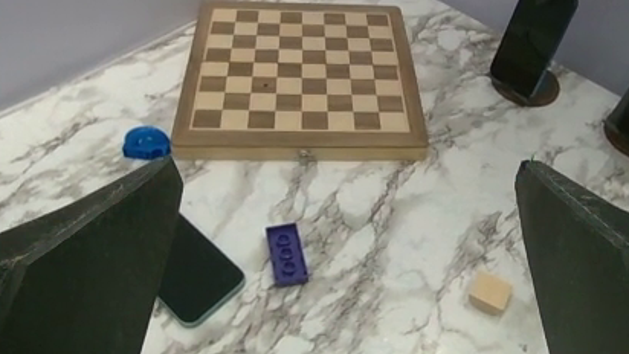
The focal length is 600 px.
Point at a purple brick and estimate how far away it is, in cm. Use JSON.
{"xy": [287, 261], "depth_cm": 57.6}
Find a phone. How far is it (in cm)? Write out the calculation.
Pixel: (203, 278)
Edges: (162, 299), (216, 246)
Apparent span = sqrt((216 - 162)**2 + (299 - 246)**2) = 76 px
Real span ~ 6.8 cm
Distance from the camera = focal length * real span / apparent span = 600 * 6.8 / 76 = 53.7 cm
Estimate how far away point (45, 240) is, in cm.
9.4
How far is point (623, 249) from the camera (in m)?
0.09
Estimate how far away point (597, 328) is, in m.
0.10
